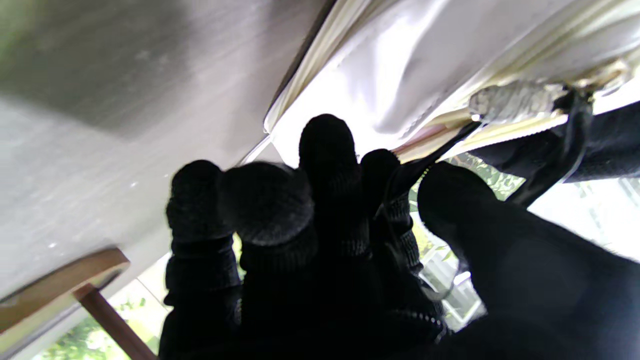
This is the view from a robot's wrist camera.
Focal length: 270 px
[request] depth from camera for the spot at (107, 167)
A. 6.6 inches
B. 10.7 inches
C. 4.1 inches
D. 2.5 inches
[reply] C
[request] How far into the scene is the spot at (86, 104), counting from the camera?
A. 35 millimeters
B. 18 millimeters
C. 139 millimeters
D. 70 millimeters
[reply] D
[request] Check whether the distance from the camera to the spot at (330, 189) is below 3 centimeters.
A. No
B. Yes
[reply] A
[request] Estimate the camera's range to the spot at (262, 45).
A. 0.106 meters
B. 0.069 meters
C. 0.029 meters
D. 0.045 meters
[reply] A
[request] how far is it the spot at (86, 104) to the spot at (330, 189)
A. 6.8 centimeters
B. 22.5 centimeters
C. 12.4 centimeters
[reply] A
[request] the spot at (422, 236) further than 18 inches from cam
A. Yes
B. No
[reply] A
